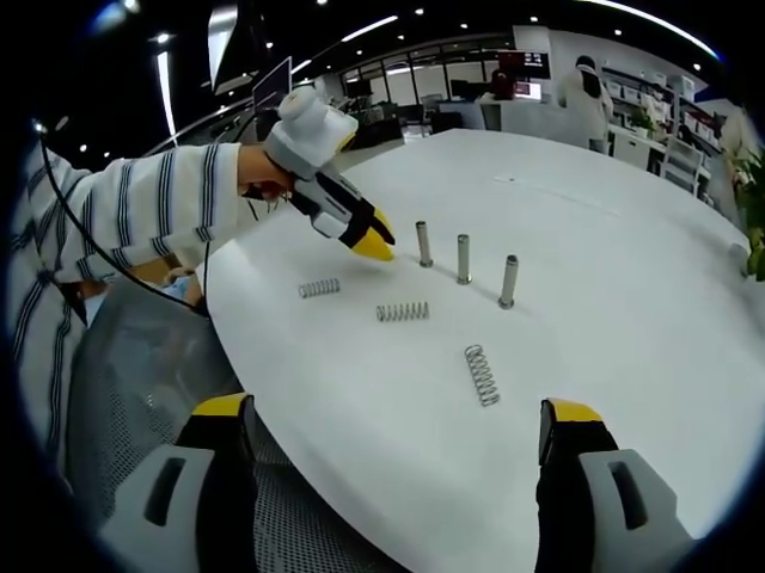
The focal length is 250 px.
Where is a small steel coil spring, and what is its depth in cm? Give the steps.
Pixel: (412, 310)
Edges: (376, 314), (428, 310)
Apparent span = √((428 − 376)² + (314 − 310)²) = 52 px
True span ≈ 5.3 cm
Depth = focal length × true span ÷ apparent span = 250 × 5.3 ÷ 52 = 25.5 cm
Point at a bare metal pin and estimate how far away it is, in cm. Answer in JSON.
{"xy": [506, 301], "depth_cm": 23.7}
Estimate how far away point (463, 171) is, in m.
0.540
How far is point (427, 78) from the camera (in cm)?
387.5
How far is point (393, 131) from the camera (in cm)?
425.5
